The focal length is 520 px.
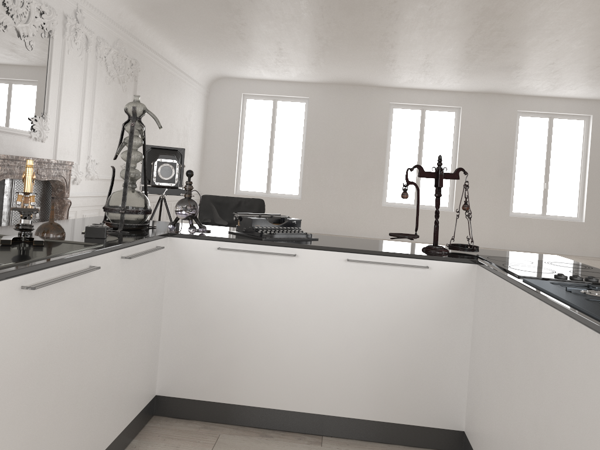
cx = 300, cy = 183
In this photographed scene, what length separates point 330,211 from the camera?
1319 centimetres

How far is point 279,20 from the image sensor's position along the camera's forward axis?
8.42m

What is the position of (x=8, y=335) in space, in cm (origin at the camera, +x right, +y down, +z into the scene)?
(-75, 39, 133)

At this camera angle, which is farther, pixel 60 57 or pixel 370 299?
pixel 60 57

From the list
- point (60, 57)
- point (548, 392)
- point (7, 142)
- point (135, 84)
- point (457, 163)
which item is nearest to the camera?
point (548, 392)

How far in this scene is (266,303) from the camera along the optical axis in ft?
8.04

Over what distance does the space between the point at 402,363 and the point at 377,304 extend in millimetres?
295

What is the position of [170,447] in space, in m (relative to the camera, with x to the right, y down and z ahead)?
(-0.56, 1.13, 2.22)

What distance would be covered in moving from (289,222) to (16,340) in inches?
61.7

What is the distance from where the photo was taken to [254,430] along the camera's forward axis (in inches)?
95.6

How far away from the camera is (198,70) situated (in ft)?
39.7

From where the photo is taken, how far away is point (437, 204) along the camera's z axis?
2.59 m

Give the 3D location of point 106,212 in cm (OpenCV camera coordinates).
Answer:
(-92, 14, 247)

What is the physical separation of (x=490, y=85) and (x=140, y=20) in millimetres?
7783

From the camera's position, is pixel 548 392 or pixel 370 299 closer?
pixel 548 392

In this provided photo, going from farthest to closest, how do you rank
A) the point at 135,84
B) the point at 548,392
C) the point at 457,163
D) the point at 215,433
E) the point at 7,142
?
the point at 457,163 > the point at 135,84 > the point at 7,142 > the point at 215,433 > the point at 548,392

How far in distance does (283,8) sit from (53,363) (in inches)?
278

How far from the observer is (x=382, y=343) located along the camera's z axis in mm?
2402

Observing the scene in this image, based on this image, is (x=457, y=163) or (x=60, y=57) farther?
(x=457, y=163)

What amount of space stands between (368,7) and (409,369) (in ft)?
20.3

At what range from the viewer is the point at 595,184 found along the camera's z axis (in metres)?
12.6

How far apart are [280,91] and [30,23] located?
7.84m

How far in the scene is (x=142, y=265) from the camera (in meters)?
2.19
